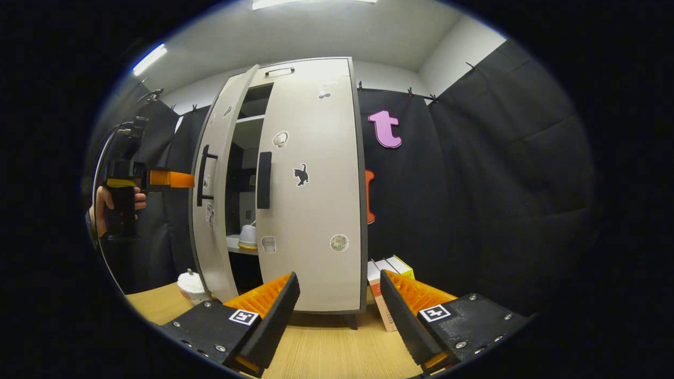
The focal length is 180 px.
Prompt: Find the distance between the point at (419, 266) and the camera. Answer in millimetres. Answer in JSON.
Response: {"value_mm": 744}

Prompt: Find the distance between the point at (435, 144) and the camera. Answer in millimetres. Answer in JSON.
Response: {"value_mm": 855}

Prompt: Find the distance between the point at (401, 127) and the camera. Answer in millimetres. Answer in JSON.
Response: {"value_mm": 909}

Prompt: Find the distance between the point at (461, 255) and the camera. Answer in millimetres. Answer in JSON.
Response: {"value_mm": 643}

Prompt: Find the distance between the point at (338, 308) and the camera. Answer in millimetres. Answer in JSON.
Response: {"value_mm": 347}

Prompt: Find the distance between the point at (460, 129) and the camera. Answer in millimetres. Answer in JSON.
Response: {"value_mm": 720}

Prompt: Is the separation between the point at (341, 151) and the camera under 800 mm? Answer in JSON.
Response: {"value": true}

